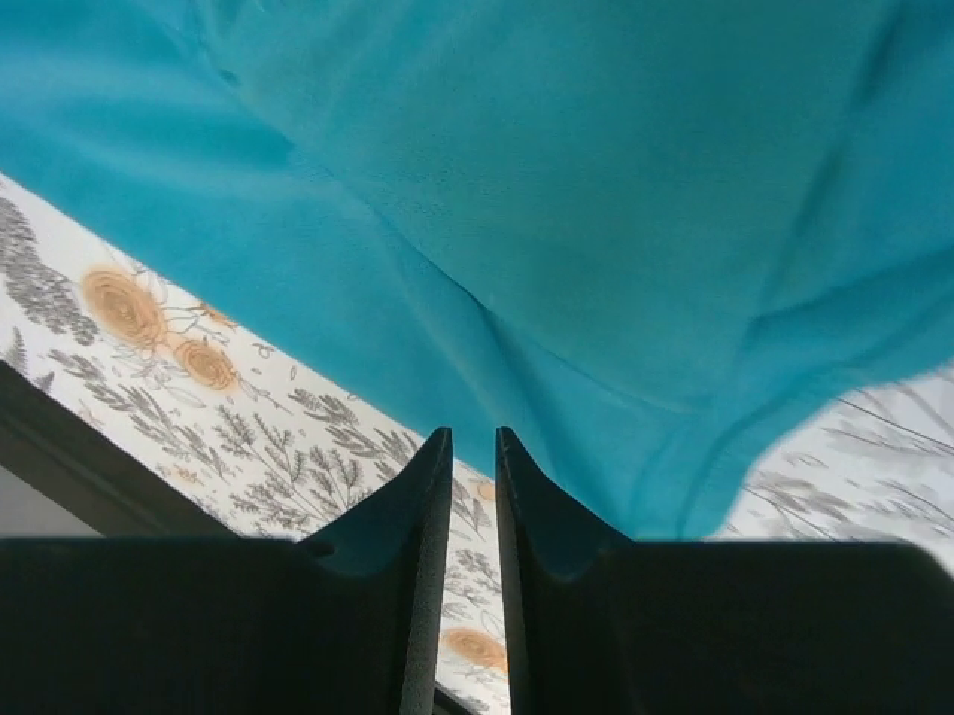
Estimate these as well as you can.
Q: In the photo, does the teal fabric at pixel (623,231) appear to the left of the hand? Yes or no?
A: no
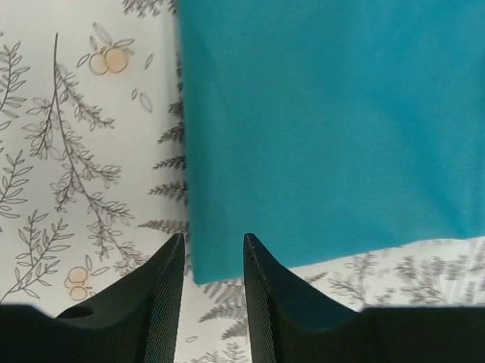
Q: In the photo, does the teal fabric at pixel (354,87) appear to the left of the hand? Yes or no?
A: no
